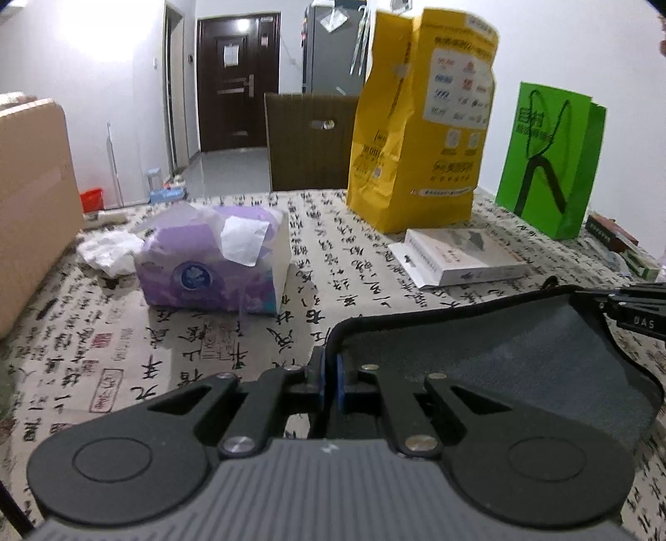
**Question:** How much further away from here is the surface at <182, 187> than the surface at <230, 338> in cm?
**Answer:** 224.7 centimeters

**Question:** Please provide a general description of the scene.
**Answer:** The photograph shows an indoor room with a table covered in a cloth printed with black characters and red seal marks. Several items rest on the table, including a pack of tissues, two upright bags and a flat white box, while a dark gripper occupies the foreground. A chair back, a dark door and pale walls are visible in the background.

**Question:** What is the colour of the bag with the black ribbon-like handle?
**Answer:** The bag is bright green.

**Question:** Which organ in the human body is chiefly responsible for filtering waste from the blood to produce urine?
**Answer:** The kidney

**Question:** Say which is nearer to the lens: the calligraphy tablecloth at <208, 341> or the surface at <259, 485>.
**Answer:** the surface at <259, 485>

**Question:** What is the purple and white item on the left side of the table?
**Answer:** A pack of tissues

